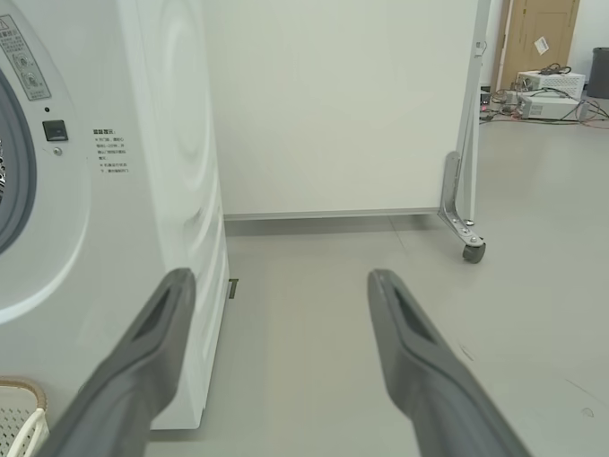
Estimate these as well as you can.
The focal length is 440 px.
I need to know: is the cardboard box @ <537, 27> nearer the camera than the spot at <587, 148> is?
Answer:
nope
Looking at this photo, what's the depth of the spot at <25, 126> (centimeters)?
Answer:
44.9 centimeters
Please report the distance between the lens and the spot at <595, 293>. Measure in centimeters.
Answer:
103.0 centimeters
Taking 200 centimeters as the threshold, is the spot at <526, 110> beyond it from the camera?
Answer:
yep
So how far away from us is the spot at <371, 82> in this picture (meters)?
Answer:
1.104 meters
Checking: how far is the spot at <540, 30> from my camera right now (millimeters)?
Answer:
2967 millimeters
